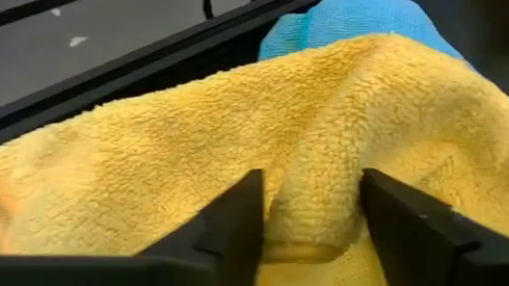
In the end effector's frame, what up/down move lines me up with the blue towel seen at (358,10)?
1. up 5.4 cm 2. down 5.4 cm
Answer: 1.
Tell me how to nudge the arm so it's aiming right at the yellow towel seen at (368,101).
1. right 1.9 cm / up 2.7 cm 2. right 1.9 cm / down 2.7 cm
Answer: 1.
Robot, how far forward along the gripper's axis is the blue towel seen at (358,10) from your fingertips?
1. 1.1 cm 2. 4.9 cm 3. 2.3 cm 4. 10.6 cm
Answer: 4.
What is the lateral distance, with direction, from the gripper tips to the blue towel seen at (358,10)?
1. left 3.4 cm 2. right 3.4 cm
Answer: 2.
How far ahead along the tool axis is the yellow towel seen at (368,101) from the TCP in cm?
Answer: 1.0 cm.
